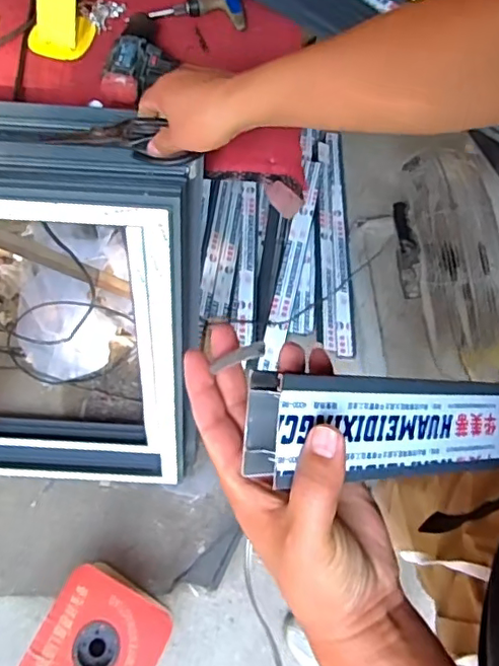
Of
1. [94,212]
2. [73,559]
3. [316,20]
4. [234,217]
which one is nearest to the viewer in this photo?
[94,212]

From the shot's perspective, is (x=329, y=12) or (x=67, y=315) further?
(x=67, y=315)

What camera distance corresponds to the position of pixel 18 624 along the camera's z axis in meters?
1.27

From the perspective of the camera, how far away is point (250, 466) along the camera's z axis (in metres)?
0.35

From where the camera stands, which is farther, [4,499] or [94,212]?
[4,499]

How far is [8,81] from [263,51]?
374mm

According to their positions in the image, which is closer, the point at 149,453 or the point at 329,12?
the point at 329,12

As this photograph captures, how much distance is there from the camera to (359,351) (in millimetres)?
1516

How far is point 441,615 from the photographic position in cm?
62.8

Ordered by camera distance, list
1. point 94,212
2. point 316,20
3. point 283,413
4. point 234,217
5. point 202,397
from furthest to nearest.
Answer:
point 234,217
point 316,20
point 94,212
point 202,397
point 283,413

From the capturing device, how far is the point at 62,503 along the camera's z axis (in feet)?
4.38

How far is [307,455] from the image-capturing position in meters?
0.32

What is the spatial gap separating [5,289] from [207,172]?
942 millimetres

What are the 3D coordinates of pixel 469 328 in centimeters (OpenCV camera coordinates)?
(50.4, -1.7, 134.3)

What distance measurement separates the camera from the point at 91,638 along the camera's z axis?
3.736 feet

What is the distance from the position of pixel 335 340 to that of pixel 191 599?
68.6 centimetres

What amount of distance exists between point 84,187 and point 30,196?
0.06m

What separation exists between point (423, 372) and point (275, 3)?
0.99 metres

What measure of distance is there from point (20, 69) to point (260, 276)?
836 millimetres

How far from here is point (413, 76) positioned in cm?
38.7

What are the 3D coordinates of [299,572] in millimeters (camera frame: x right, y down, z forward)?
(27, 128, 331)

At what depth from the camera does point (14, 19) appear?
786 mm

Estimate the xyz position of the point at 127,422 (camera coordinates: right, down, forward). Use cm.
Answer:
(-29.9, 20.9, 141.0)
